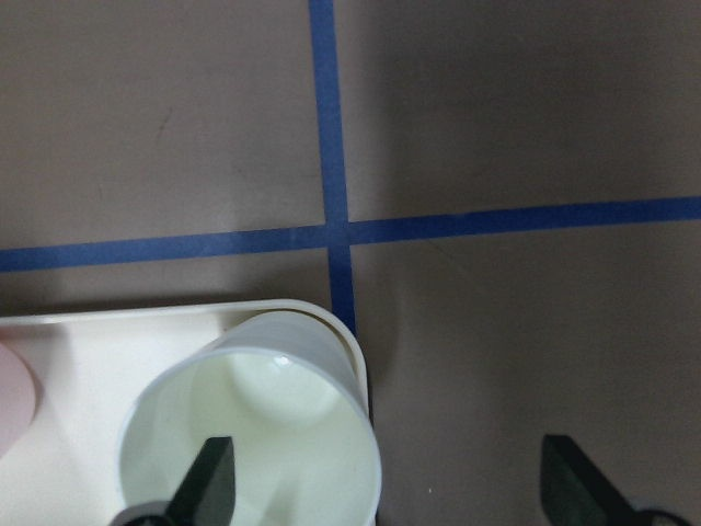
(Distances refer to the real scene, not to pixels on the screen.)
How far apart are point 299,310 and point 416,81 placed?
107mm

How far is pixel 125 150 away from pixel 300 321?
10.2 cm

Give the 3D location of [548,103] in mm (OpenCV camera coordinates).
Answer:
(80, -67, 209)

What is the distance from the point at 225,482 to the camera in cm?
13.6

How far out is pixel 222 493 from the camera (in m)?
0.13

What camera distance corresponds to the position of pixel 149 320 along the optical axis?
0.22m

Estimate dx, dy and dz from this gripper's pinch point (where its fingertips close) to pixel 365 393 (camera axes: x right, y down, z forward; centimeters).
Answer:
(-0.7, -0.2, 6.0)

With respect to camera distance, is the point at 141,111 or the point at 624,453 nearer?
the point at 141,111

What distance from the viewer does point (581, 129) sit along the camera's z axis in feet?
0.69

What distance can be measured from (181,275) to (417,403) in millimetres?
120

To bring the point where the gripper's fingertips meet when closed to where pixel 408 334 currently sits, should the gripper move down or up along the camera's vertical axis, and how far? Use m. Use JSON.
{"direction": "up", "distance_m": 0.027}

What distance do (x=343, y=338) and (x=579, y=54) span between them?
0.15 meters

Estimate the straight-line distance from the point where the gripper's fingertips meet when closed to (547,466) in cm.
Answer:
4.6

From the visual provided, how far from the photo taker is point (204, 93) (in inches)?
8.18

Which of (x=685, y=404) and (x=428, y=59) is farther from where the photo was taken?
(x=685, y=404)

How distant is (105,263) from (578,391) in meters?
0.22

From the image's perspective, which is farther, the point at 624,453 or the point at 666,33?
the point at 624,453

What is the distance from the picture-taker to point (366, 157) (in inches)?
8.37

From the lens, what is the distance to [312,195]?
21.5cm

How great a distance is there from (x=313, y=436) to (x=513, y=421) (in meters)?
0.09

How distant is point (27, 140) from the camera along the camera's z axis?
0.21 metres

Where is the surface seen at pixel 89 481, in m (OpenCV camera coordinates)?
(-0.123, 0.101, 0.235)

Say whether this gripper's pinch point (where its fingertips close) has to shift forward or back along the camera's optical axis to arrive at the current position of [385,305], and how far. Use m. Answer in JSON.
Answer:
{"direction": "forward", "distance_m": 0.063}

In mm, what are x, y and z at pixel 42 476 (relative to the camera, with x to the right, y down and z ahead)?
(-144, 98, 234)

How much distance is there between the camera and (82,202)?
215 mm
